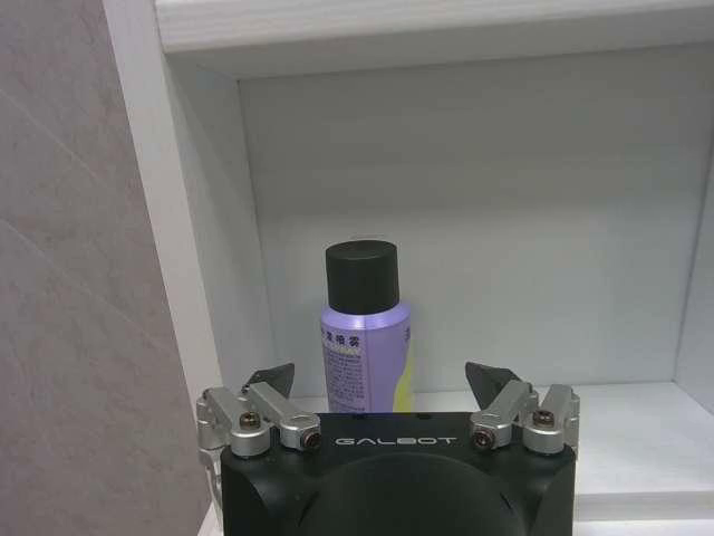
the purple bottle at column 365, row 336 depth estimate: 19.8 cm
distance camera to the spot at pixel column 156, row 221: 17.5 cm
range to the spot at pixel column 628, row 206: 24.6 cm
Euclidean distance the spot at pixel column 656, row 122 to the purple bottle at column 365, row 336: 19.4 cm
